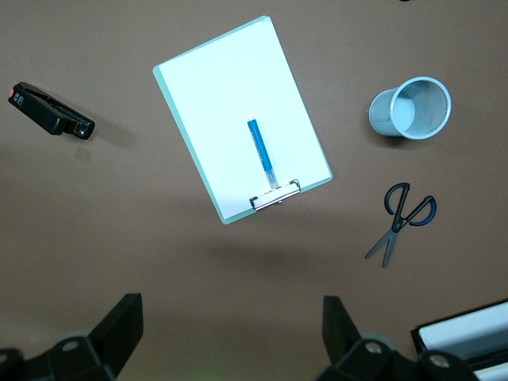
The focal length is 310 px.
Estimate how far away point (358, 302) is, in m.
0.595
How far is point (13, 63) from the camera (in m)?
0.543
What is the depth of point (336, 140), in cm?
55.0
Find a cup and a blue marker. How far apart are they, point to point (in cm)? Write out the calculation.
Cup: pixel (413, 110), depth ≈ 52.4 cm
Blue marker: pixel (252, 125), depth ≈ 54.0 cm
Difference in the image plane ≈ 27.8 cm
Depth difference = 54.0 - 52.4 = 1.6 cm
Straight-line distance = sqrt(difference in the image plane^2 + depth difference^2) = sqrt(27.8^2 + 1.6^2) = 27.8 cm
